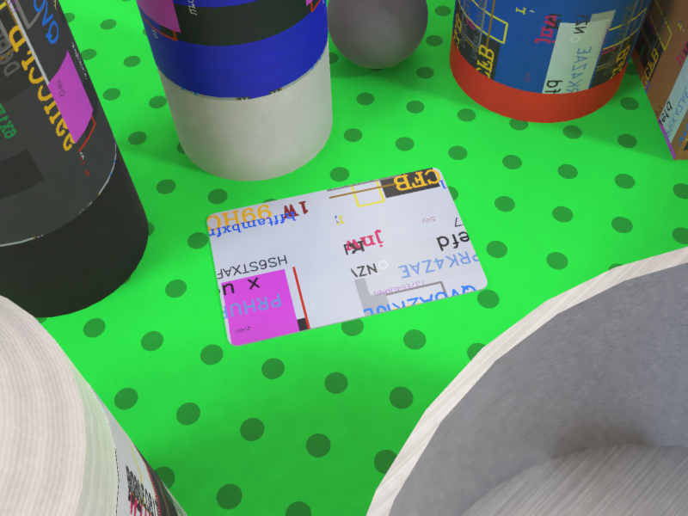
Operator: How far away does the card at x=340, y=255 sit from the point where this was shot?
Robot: Estimated at 24.8 cm.
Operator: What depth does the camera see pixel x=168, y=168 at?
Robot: It's about 27.3 cm away.
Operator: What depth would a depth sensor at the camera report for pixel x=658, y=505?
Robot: It's 19.6 cm away.
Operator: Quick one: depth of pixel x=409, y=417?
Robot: 21.6 cm or so.
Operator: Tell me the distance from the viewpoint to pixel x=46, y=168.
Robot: Close to 19.2 cm.
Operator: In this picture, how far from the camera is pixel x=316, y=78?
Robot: That's 24.8 cm.
